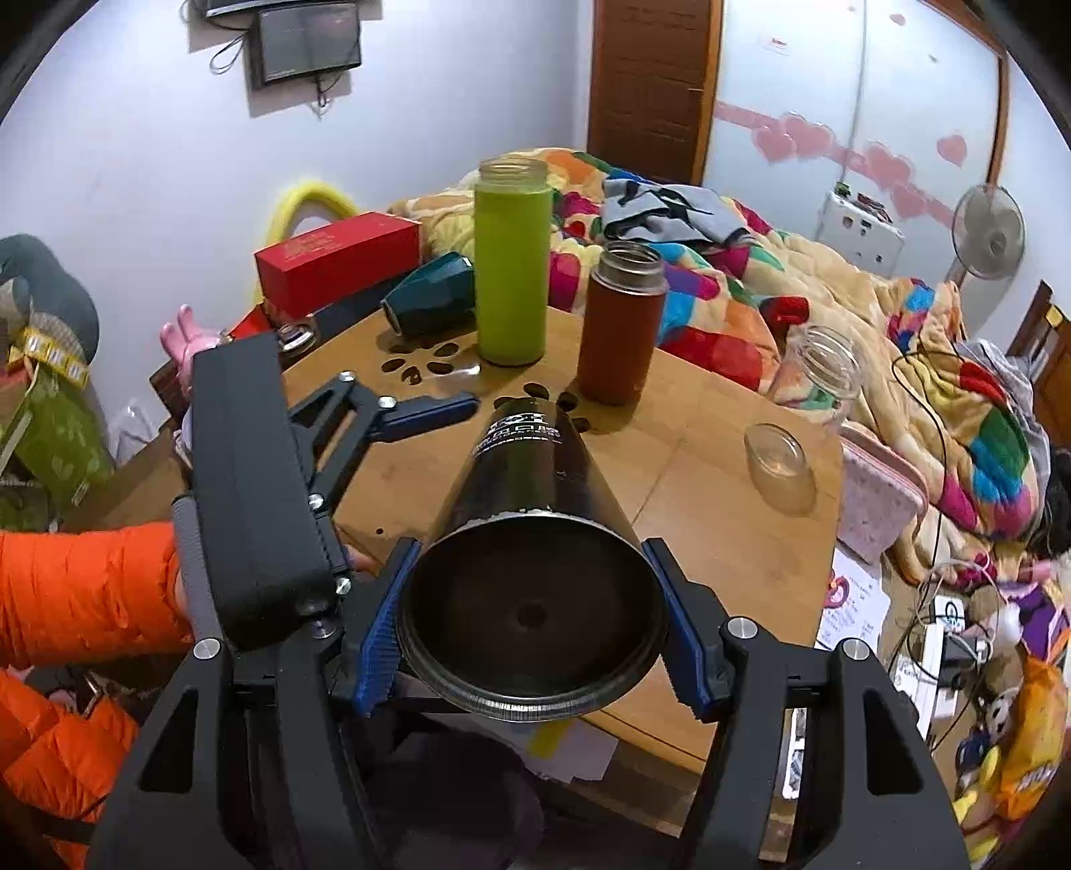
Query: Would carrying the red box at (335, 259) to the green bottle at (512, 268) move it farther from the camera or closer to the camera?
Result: closer
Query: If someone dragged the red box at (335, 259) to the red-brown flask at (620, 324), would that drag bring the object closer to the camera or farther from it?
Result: closer
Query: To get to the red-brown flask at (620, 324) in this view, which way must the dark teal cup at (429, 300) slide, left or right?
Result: right
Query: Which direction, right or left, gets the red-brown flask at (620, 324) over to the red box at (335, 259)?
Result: left
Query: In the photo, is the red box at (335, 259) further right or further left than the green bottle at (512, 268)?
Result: left
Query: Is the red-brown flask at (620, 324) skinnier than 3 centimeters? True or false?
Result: false
